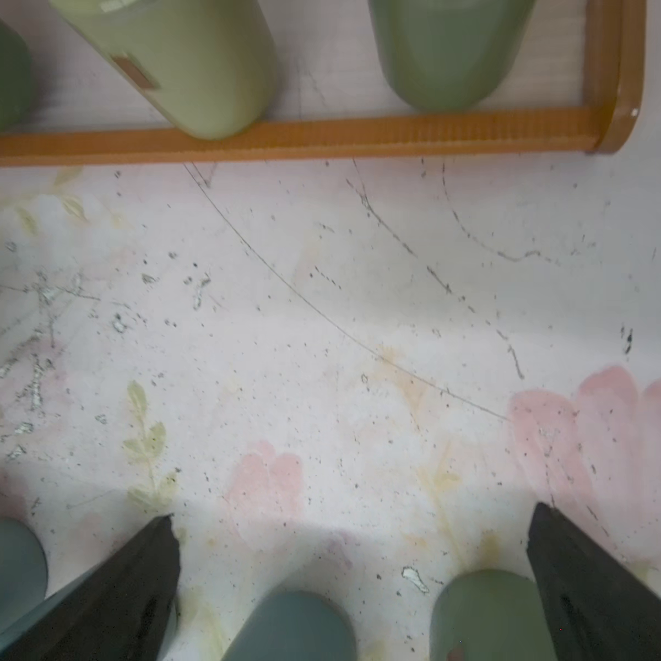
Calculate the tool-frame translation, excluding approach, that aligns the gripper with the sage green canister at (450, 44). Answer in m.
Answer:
You'd move 0.039 metres right and 0.115 metres up.
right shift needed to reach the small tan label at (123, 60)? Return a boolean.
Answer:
false
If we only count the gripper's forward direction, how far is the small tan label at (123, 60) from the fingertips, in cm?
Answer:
Around 13.3 centimetres to go.
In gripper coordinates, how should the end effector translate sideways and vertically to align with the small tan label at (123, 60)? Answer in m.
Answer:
It's 0.104 metres left and 0.112 metres up.
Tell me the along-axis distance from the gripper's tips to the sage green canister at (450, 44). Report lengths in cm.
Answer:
12.0 centimetres more.
